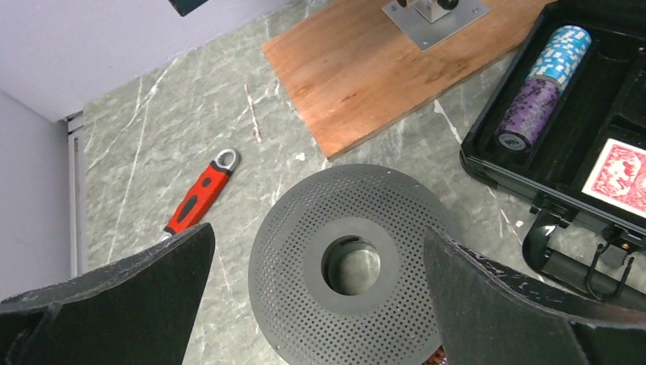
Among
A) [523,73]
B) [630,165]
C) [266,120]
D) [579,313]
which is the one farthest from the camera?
[266,120]

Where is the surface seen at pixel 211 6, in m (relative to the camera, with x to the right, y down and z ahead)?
(-0.167, -0.264, 0.556)

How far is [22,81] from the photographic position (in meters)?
0.567

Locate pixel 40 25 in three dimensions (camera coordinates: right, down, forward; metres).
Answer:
(-0.383, -0.214, 0.507)

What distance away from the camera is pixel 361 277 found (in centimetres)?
38.6

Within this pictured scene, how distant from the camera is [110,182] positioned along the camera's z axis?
0.540 meters

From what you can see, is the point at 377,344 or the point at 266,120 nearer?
the point at 377,344

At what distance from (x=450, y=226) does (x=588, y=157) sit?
16.0 cm

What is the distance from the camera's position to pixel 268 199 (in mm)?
455

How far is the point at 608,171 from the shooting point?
1.098 feet

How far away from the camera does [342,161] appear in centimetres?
44.7

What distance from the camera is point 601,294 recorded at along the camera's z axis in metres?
0.305

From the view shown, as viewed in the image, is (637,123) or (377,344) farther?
(637,123)

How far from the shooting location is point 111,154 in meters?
0.560

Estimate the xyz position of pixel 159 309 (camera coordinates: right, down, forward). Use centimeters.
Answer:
(-4.7, 3.6, 10.4)

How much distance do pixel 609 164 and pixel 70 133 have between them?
771 millimetres

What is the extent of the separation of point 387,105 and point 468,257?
0.364m

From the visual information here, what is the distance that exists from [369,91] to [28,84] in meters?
0.525

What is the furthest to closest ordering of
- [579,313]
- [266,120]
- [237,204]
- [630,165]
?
[266,120]
[237,204]
[630,165]
[579,313]

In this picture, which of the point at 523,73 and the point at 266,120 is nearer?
the point at 523,73

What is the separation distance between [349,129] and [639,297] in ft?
1.054

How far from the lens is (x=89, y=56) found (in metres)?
0.562

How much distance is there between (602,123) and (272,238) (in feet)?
1.147
